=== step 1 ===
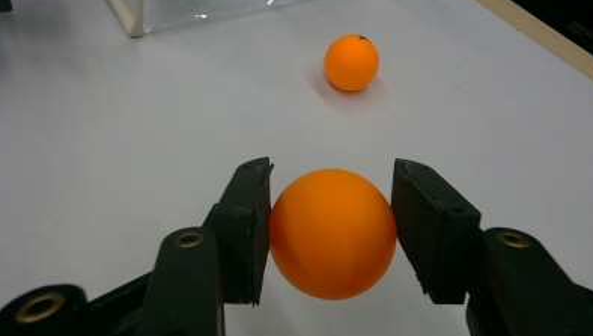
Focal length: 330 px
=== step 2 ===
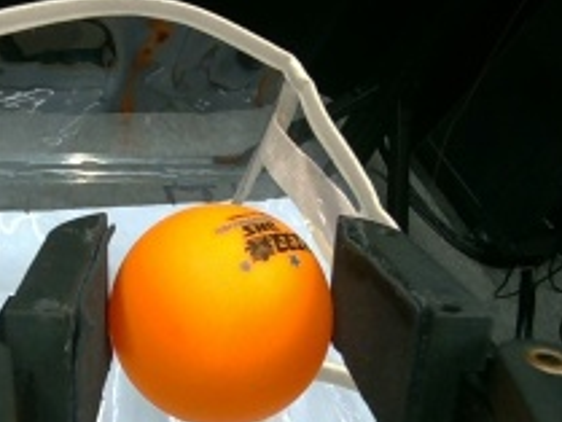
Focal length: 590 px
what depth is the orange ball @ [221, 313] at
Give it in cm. about 7.6cm
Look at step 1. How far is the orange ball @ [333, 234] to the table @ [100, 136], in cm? about 18.0cm
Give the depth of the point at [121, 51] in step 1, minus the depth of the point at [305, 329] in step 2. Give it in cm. 16.0cm
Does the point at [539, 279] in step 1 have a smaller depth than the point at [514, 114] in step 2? yes
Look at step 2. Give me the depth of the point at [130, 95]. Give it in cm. about 33.3cm
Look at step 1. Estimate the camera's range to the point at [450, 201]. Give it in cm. about 7.4cm
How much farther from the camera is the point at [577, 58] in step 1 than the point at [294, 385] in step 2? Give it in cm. 27.0cm
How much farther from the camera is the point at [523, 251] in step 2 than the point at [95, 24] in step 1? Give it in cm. 135.3cm
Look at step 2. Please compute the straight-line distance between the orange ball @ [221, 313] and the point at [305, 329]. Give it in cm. about 1.3cm
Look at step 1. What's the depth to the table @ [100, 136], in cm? about 20.1cm
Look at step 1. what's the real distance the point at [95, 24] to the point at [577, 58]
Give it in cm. about 48.2cm
